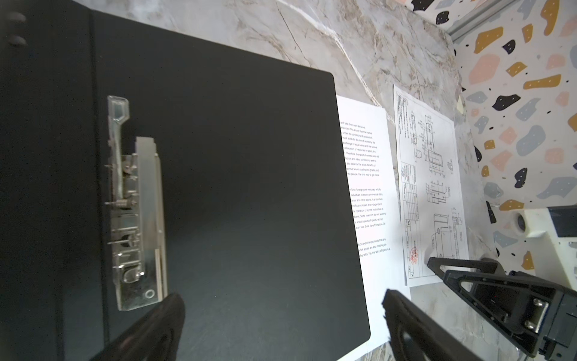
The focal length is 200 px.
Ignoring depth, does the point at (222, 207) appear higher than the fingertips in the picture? Yes.
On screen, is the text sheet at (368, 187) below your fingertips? No.
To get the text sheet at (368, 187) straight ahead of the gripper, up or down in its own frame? Down.
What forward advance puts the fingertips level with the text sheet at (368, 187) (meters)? 0.181 metres.
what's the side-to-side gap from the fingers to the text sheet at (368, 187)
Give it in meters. Right: 0.115 metres.
